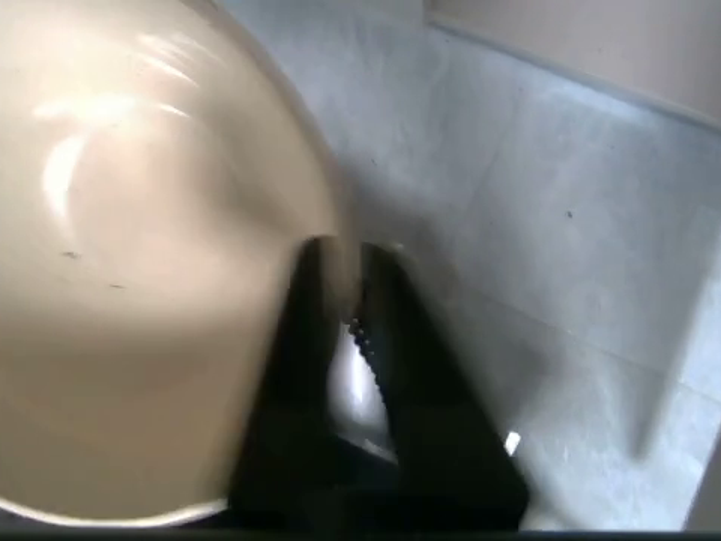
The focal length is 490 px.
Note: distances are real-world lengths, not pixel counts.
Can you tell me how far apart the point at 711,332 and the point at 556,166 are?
259 millimetres

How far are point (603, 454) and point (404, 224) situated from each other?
1.272ft

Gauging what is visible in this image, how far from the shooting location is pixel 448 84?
59.2 centimetres

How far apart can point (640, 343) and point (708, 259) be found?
4.67 inches

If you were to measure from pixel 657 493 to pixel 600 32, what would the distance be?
1.825 ft

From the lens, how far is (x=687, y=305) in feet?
1.95

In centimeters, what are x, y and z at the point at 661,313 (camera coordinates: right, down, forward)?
(34.8, 5.0, 60.5)

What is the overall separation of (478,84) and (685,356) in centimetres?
40.1

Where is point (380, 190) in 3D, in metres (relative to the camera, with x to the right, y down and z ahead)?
(0.024, -0.102, 0.629)

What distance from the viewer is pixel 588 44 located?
504 mm

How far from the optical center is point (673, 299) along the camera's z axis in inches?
23.49

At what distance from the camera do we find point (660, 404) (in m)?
0.63

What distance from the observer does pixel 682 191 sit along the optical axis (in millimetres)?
567

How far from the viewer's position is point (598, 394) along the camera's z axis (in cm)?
64.0

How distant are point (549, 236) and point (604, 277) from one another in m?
0.08

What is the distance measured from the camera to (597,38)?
0.50 meters

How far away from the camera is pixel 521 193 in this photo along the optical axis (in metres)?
0.60

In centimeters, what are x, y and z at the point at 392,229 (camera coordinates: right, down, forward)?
(4.0, -5.3, 63.7)
